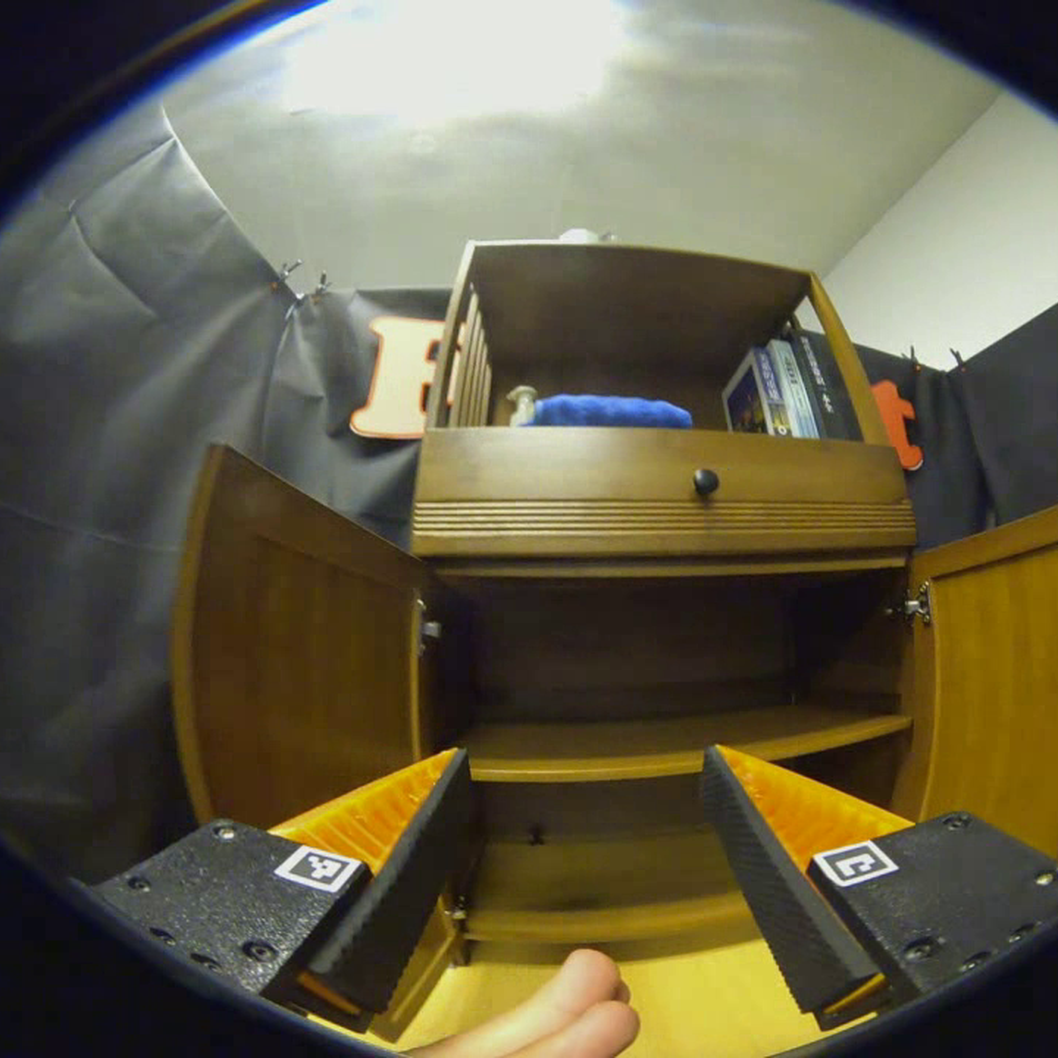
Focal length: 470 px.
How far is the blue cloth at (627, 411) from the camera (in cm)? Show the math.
Real size ≈ 17.1 cm
Opposite edges: (535, 410), (688, 413)
Apparent size = √((688 - 535)² + (413 - 410)²) = 153 px
Depth = focal length · real size / apparent size = 470 · 17.1 / 153 = 52.5 cm
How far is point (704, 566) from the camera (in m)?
0.435
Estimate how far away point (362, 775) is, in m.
0.244
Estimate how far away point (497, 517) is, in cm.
43.2
